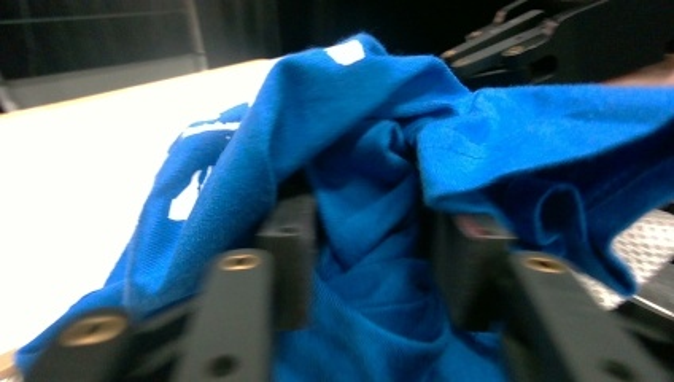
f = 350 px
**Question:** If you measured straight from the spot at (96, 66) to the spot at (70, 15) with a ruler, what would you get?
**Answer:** 19.0cm.

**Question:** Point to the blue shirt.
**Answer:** (358, 129)

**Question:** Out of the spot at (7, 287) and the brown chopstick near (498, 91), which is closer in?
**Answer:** I don't see the brown chopstick anywhere in the frame.

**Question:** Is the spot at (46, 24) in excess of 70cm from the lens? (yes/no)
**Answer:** Yes.

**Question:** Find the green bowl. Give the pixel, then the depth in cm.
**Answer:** I can't find the green bowl in this picture.

